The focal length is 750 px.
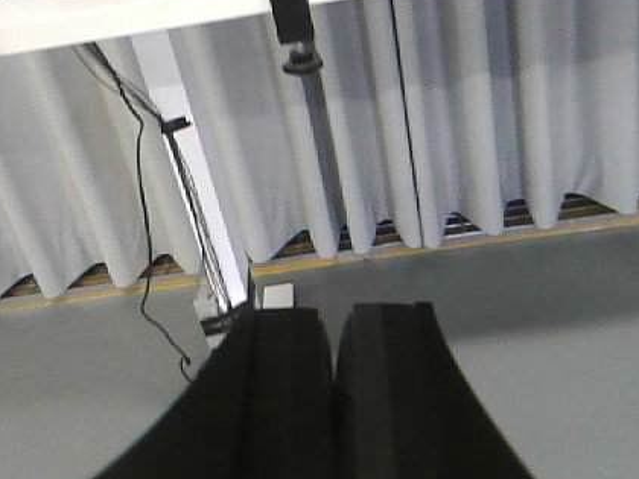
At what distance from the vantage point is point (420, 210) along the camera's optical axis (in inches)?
61.12

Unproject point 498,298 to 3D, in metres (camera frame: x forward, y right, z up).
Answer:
(1.476, 0.348, -0.115)

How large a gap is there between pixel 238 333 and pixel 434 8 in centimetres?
131.6

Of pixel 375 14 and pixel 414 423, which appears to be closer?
pixel 414 423

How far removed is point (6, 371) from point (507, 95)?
113.8 centimetres

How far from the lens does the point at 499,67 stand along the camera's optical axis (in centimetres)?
141.9

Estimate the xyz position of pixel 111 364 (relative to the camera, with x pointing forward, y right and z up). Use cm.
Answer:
(151.8, -40.6, -24.2)

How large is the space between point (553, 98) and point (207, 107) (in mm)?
668

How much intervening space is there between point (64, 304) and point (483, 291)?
908mm

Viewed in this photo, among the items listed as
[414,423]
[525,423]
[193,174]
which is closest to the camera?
[414,423]

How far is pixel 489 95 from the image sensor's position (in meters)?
1.416

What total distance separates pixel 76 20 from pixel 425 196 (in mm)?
1006

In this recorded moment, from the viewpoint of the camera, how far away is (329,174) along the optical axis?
1.546m

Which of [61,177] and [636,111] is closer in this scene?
[636,111]

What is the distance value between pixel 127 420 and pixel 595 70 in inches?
42.60

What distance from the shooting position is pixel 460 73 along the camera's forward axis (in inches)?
54.95

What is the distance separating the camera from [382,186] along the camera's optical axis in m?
1.565

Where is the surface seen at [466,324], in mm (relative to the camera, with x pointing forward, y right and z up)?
(1435, 277, -160)

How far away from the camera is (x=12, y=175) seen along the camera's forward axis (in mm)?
1540

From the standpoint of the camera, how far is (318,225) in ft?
5.202

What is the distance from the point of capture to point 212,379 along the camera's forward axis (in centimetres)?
10.1

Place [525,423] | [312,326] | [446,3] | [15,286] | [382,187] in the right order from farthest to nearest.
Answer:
1. [15,286]
2. [382,187]
3. [446,3]
4. [525,423]
5. [312,326]

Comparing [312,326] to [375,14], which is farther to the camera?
[375,14]
